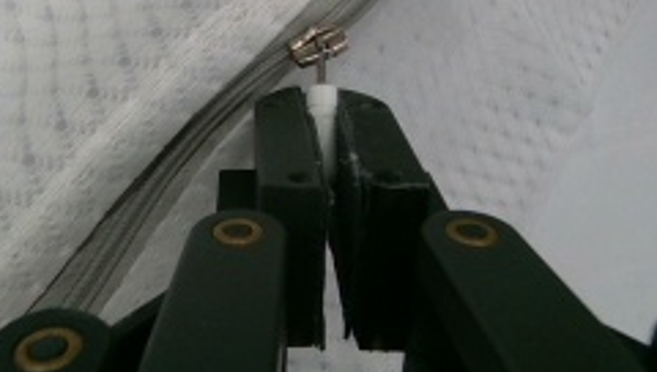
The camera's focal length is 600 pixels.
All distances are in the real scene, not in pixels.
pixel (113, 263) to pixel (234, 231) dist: 3.7 centimetres
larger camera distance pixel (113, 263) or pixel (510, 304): pixel (113, 263)
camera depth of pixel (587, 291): 16.4 centimetres
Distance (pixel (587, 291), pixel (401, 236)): 10.4 centimetres
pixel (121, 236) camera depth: 9.9 centimetres
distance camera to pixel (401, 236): 7.9 centimetres
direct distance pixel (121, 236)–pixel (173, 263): 1.1 centimetres
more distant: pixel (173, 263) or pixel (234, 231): pixel (173, 263)
